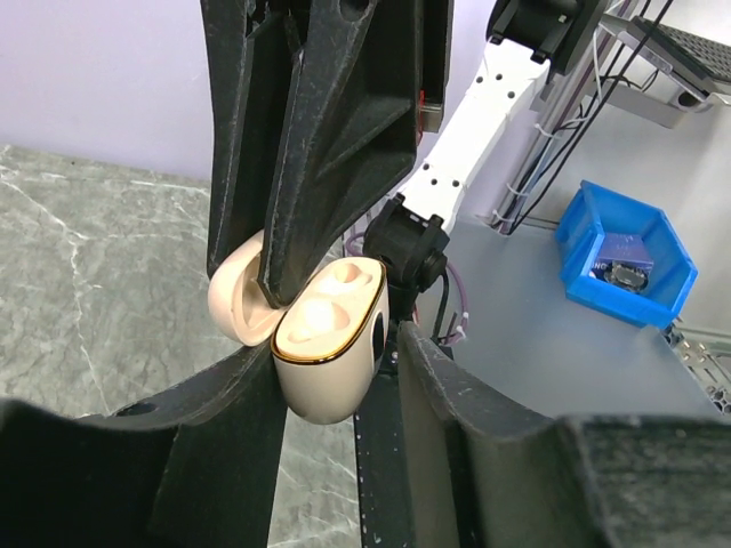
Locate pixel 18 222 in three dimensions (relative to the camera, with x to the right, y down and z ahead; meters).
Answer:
(-0.409, -0.065, 0.524)

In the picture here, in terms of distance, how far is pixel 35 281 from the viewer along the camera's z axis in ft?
1.529

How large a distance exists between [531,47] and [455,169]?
13.8cm

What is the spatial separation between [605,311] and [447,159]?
0.412 metres

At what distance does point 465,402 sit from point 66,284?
514 mm

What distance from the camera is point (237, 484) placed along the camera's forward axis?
0.084 meters

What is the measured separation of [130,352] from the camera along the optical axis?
0.432m

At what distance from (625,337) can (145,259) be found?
671 millimetres

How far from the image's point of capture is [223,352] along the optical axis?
0.461 m

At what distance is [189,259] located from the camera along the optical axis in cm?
55.1

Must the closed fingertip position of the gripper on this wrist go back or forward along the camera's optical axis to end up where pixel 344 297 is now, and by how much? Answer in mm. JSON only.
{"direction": "back", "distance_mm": 22}

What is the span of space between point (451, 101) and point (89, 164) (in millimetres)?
546

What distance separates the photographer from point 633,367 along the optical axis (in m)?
0.614

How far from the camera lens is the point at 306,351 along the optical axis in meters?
0.110

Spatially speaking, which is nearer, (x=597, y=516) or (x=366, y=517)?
(x=597, y=516)

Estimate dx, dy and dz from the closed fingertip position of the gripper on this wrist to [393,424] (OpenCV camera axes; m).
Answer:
(0.035, 0.128, 0.294)

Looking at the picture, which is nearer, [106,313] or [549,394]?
[106,313]

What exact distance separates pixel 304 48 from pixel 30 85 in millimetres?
719

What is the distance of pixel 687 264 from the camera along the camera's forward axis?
663 mm

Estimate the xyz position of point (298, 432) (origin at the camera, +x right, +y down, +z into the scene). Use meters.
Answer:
(-0.061, 0.144, 0.415)

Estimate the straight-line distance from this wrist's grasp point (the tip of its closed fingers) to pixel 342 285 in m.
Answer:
0.023

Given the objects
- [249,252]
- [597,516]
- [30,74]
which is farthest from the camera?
[30,74]

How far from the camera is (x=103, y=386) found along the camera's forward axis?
399mm

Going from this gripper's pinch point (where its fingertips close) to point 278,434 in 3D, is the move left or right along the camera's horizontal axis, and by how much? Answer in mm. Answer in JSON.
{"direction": "left", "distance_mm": 19}

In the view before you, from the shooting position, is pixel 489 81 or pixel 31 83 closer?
pixel 489 81

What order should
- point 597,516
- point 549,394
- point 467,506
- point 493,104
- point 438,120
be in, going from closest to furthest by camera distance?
point 597,516 < point 467,506 < point 438,120 < point 493,104 < point 549,394

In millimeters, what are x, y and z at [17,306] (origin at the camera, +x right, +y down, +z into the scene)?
(-343, 29, 438)
